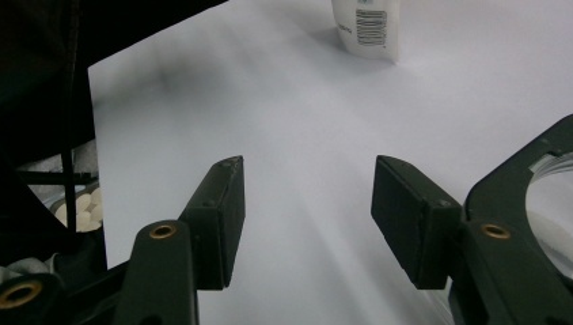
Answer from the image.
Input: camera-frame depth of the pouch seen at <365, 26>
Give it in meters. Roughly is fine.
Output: Depth: 0.25m.
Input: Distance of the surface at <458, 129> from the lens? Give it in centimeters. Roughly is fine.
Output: It's roughly 21cm from the lens.
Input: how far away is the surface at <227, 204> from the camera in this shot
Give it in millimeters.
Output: That's 77mm.
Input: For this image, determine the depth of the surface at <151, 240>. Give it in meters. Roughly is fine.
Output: 0.06m.
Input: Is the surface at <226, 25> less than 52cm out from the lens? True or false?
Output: True.
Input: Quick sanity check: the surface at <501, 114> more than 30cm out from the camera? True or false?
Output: False.
